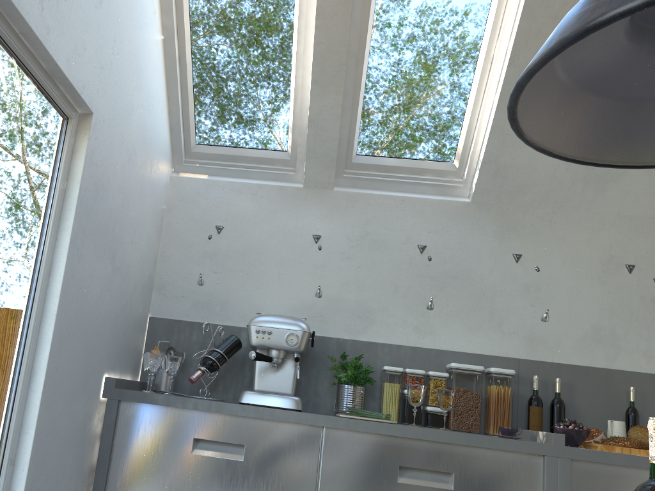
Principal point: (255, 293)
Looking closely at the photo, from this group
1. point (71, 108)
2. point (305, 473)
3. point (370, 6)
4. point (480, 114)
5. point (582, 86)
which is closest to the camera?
point (582, 86)

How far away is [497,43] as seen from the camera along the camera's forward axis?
2.87 meters

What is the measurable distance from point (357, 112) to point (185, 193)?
1121 mm

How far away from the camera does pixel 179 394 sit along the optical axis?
2963mm

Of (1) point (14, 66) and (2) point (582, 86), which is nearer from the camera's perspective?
(2) point (582, 86)

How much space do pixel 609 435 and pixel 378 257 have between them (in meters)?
1.43

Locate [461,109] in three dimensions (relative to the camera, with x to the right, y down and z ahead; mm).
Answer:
(1145, -1029, 3125)

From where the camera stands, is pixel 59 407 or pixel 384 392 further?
pixel 384 392

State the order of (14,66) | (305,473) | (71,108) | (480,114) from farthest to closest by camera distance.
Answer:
(480,114), (305,473), (71,108), (14,66)

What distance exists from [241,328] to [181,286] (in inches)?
17.2

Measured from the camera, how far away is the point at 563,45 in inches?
24.8

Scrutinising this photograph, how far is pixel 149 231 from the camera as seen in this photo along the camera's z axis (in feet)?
10.3

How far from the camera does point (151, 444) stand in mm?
2596

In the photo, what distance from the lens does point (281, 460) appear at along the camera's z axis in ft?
8.32

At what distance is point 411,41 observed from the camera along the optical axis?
296 centimetres

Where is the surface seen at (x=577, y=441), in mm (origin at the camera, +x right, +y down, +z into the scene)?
(1408, 657, 2477)

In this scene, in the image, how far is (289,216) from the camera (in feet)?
10.9

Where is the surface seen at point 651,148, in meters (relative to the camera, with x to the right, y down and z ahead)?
(0.62, -0.23, 0.88)

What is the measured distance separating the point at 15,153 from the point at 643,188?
124 inches

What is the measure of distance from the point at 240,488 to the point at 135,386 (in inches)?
31.9

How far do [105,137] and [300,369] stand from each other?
1590 millimetres

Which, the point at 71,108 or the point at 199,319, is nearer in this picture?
the point at 71,108

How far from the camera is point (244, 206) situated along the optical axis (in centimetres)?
336
